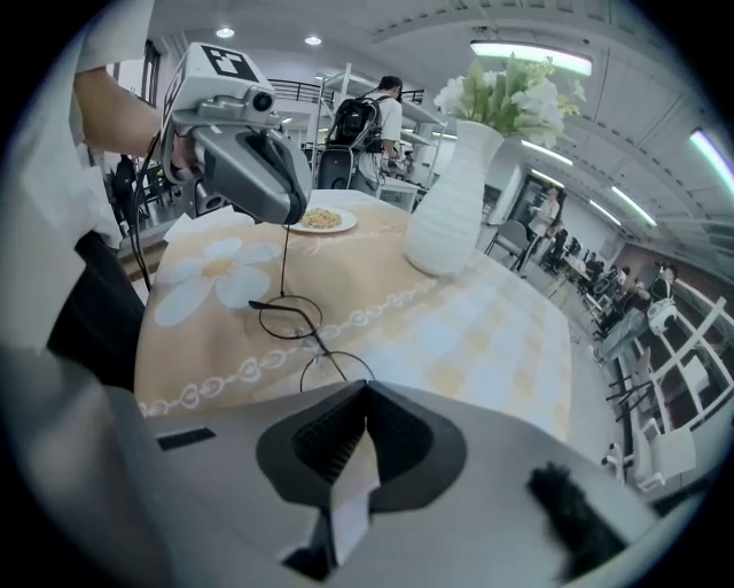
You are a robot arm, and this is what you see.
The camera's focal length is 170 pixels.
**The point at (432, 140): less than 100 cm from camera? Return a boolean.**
false

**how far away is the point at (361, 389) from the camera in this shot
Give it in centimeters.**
The camera is 10.4 cm from the point at (361, 389).

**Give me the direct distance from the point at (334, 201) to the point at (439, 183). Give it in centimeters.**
I get 35.5 cm.

